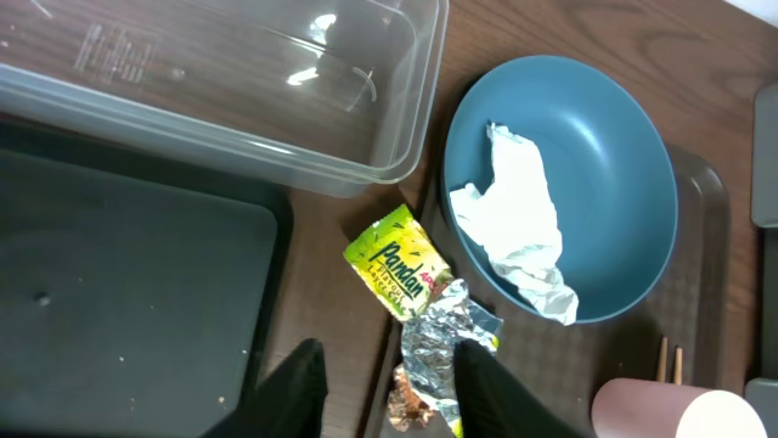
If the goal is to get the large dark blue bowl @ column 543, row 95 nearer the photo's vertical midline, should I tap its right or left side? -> right
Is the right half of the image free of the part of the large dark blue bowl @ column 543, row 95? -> no
